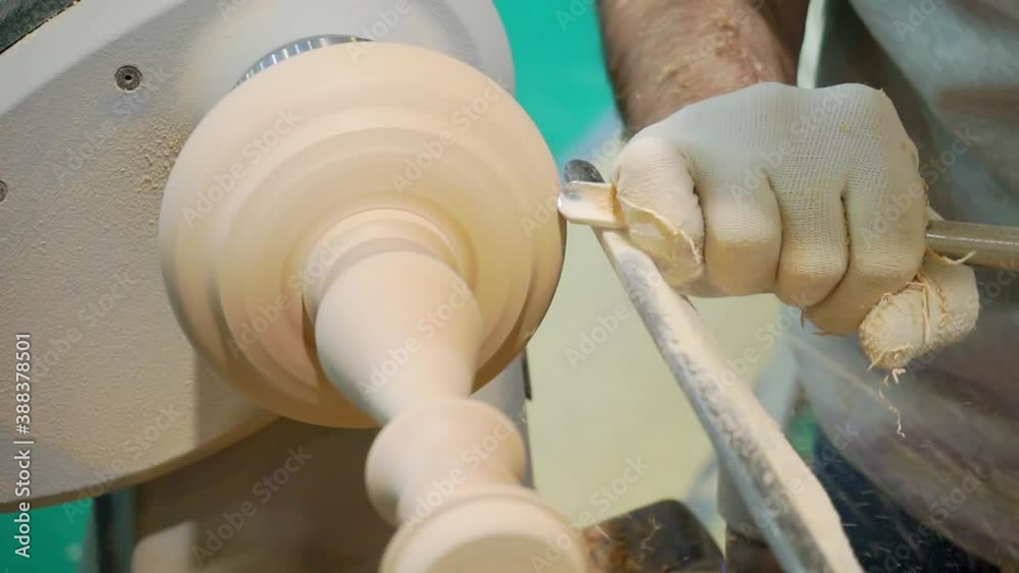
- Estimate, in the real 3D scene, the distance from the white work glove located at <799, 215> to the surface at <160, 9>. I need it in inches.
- Best guess: 9.8 in.
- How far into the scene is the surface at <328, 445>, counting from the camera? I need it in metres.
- The surface at <328, 445> sits about 0.539 m away.
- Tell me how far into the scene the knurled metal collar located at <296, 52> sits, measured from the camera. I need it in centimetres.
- Its depth is about 46.1 cm.
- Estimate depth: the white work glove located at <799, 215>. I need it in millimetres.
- I'd estimate 459 mm.
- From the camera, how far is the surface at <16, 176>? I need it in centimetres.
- 47.0 cm or so.
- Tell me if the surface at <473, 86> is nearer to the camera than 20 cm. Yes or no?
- no
